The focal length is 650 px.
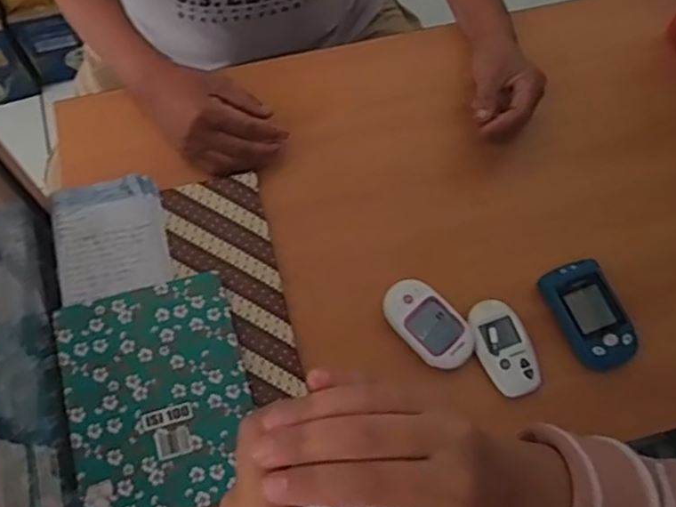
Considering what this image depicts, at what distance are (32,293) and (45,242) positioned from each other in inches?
2.67

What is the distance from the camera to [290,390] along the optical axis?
23.81 inches

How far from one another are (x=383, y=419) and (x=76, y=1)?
2.069 ft

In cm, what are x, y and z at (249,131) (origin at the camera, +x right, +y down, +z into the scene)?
(-8.9, -12.2, 64.6)

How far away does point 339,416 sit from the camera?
0.27 m

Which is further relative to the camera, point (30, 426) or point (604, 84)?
point (604, 84)

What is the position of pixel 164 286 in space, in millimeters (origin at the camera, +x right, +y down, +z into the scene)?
(-165, 32, 611)

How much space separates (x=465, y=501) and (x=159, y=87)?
528mm

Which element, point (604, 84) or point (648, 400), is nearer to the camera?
point (648, 400)

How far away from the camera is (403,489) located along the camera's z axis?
25.9cm

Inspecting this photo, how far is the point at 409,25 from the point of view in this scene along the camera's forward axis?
3.401 feet

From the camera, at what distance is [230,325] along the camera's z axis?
606mm

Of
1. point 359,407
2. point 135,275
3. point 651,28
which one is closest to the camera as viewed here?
point 359,407

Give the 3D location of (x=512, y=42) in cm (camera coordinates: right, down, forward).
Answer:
(18.7, -22.7, 70.4)

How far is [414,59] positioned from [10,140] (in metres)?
1.22

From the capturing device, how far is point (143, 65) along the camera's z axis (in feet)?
2.18

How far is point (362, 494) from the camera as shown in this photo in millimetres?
256

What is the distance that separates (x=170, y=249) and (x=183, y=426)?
17.5 cm

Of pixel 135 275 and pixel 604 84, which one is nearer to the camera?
pixel 135 275

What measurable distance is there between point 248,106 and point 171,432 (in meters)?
0.33

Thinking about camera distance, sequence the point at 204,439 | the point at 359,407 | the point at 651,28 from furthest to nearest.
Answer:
the point at 651,28, the point at 204,439, the point at 359,407

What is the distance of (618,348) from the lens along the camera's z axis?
64.2 centimetres

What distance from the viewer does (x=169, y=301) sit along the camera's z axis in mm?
605
